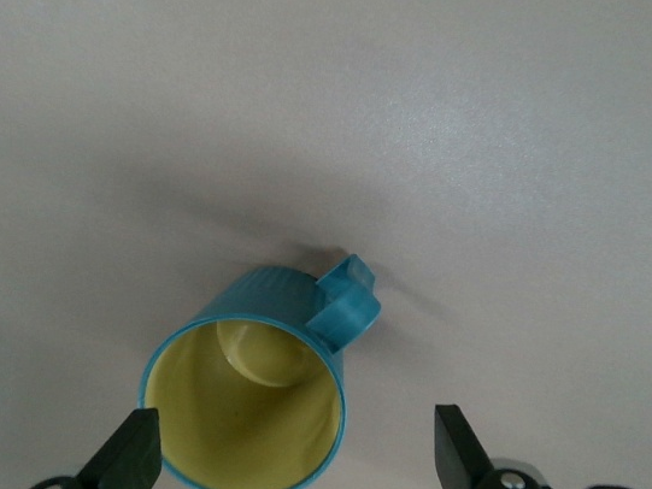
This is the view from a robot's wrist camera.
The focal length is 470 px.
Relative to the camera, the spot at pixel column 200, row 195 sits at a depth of 0.260 metres.
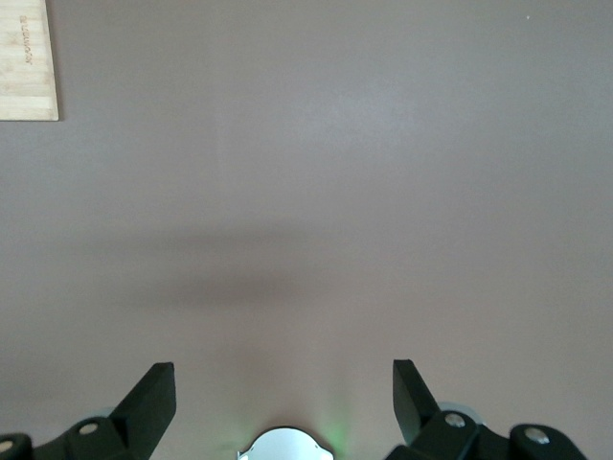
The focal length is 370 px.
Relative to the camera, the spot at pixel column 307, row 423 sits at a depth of 0.720 metres.
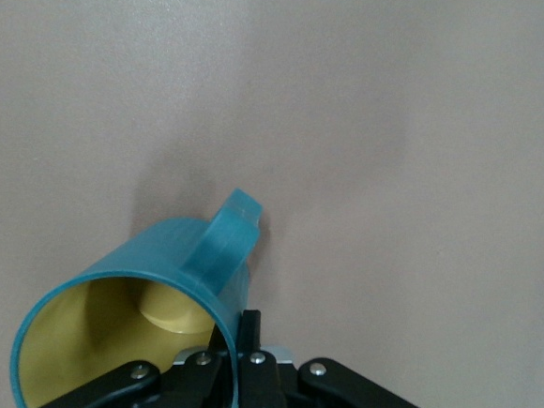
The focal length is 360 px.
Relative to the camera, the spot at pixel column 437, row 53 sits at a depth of 0.211 metres.
